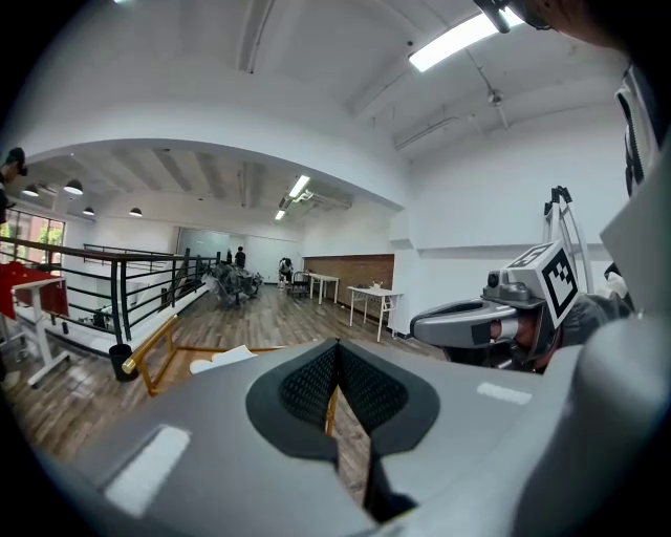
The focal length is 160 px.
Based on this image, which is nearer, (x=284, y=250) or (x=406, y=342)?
(x=406, y=342)

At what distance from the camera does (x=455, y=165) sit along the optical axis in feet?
5.79

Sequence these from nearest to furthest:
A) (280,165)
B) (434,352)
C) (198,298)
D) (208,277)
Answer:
(280,165), (434,352), (208,277), (198,298)

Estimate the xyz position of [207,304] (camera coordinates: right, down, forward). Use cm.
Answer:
(-285.4, 89.8, 280.9)

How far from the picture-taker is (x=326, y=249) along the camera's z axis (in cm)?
514.2

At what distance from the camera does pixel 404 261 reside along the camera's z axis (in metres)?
2.54

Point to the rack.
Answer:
(157, 341)

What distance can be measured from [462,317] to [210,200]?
23.838 feet

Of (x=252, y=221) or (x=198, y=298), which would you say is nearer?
(x=198, y=298)

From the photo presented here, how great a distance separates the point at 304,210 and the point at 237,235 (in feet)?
9.33

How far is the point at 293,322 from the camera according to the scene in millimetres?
2748

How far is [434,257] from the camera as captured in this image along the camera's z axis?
2180mm

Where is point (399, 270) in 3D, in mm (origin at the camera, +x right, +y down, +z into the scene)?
(1060, 110, 2594)

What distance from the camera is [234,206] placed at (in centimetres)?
526.0

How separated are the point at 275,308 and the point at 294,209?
3.67 meters

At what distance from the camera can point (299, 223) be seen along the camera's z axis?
6.19 m

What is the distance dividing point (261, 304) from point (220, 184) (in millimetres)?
4275

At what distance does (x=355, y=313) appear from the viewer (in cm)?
367.7
